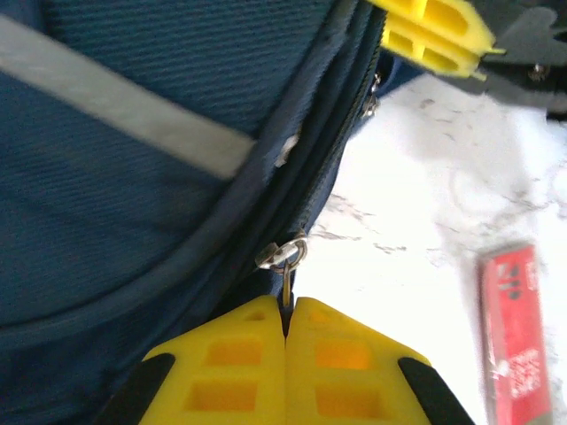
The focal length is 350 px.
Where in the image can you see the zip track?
(341, 142)

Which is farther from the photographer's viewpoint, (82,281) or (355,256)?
(355,256)

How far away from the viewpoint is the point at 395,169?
0.24 meters

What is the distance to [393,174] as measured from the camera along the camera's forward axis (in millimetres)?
235

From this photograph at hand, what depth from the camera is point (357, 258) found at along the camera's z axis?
0.726 feet

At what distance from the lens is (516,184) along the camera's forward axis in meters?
0.30

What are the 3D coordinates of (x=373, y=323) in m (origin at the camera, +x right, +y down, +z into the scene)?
(0.060, 0.074, 0.227)

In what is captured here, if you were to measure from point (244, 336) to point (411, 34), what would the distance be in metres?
0.08

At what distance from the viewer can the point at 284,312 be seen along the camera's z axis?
0.08m

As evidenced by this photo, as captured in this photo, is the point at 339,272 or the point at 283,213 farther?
the point at 339,272

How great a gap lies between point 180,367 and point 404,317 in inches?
8.28

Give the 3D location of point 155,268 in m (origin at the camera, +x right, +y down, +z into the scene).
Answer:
(-0.031, 0.014, 0.085)

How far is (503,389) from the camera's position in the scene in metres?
0.27

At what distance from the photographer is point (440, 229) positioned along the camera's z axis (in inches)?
10.03

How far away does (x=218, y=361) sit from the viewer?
7.0 centimetres

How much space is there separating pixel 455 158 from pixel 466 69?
0.643ft

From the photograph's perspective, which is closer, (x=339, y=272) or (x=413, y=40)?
(x=413, y=40)

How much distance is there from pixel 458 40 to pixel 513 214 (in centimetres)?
27.6
